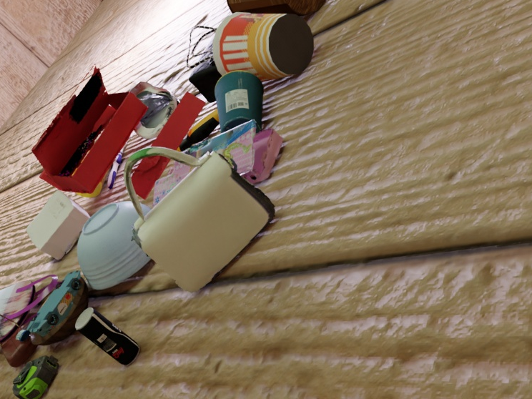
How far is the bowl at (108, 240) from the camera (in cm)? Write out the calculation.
Endpoints: (102, 206), (123, 282)
True size ~ 11.7 cm
Apparent size = sqrt((123 - 102)**2 + (282 - 206)**2) = 79 px
Focal length ~ 660 px
Depth = focal length * true size / apparent size = 660 * 11.7 / 79 = 97.7 cm
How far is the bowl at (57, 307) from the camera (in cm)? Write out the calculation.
Endpoints: (81, 272), (33, 343)
True size ~ 13.0 cm
Apparent size = sqrt((81 - 33)**2 + (343 - 272)**2) = 86 px
Depth = focal length * true size / apparent size = 660 * 13.0 / 86 = 99.8 cm
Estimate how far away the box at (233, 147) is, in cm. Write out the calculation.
Endpoints: (153, 195), (282, 139)
True size ~ 20.4 cm
Apparent size = sqrt((282 - 153)**2 + (195 - 139)**2) = 141 px
Depth = focal length * true size / apparent size = 660 * 20.4 / 141 = 95.5 cm
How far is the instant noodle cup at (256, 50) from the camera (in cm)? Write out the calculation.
Endpoints: (212, 45), (313, 47)
True size ~ 16.3 cm
Apparent size = sqrt((313 - 212)**2 + (47 - 45)**2) = 101 px
Depth = focal length * true size / apparent size = 660 * 16.3 / 101 = 106.5 cm
